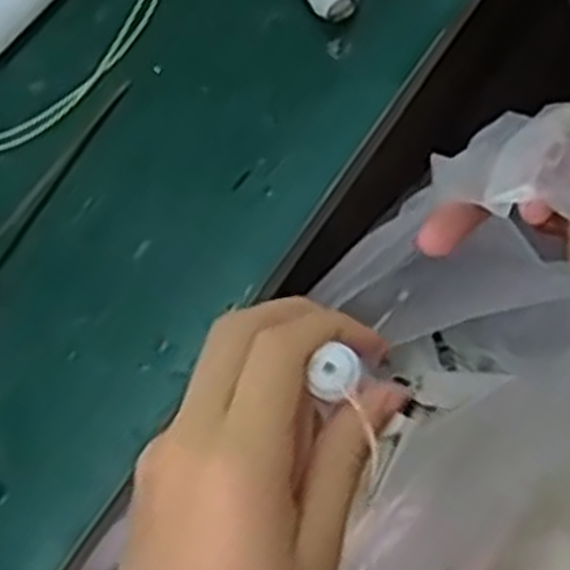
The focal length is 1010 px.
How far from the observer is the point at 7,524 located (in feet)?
1.149

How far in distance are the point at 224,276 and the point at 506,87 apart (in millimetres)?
571

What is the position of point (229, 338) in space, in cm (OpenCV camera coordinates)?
(-1.6, 1.6, 30.9)

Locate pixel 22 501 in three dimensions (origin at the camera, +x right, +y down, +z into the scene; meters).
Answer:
(-0.087, 0.072, 0.353)

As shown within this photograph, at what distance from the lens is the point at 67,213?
392mm

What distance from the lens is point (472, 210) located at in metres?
0.291

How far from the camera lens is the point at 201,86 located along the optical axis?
1.365ft

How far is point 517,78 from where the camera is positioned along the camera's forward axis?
88.0 centimetres

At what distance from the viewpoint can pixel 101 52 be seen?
1.387ft

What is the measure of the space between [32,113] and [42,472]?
0.143 meters

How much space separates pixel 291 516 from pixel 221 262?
122 millimetres

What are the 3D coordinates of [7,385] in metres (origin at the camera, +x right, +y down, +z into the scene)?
(-0.096, 0.035, 0.367)

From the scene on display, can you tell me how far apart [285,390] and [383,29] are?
189 millimetres

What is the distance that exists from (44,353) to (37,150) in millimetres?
84

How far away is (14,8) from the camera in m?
0.413

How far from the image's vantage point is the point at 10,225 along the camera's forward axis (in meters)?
0.387

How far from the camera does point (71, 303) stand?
0.378m
